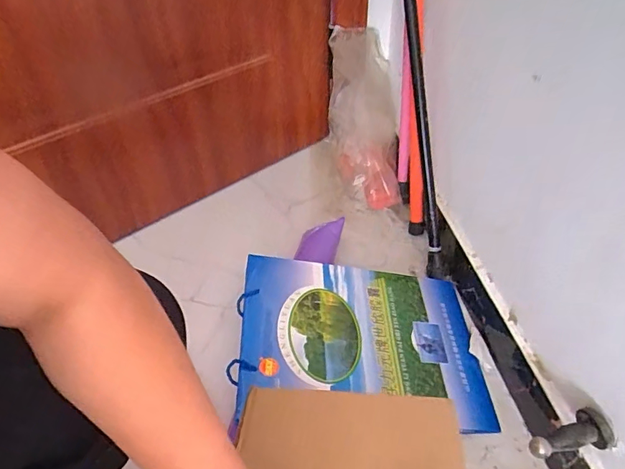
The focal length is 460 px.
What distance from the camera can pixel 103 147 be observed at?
790mm

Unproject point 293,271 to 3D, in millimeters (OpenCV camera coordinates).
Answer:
(-30, 58, 716)

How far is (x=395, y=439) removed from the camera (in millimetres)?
424

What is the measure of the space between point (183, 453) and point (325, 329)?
366mm

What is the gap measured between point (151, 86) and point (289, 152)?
42.3cm

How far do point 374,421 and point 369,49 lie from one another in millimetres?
770

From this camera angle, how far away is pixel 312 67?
41.40 inches

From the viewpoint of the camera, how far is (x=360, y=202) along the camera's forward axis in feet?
3.029

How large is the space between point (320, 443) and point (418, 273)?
0.435 metres

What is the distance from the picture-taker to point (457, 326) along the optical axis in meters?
0.704

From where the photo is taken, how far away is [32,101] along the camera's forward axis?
649mm

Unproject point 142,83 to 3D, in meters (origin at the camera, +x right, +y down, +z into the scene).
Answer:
(-0.288, -0.255, 0.785)

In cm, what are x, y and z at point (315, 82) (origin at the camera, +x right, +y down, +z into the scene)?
(0.6, -34.9, 107.1)

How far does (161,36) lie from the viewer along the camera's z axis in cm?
80.4

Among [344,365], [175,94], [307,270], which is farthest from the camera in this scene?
[175,94]

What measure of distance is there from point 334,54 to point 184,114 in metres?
0.329

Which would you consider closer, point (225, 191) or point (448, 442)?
point (448, 442)

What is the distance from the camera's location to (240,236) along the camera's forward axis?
878 mm

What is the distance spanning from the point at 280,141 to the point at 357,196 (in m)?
0.315

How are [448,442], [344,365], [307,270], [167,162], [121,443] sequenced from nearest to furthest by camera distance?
[121,443] → [448,442] → [344,365] → [307,270] → [167,162]

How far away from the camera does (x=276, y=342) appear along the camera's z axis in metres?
0.630

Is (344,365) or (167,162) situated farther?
(167,162)

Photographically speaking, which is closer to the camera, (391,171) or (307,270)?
(307,270)
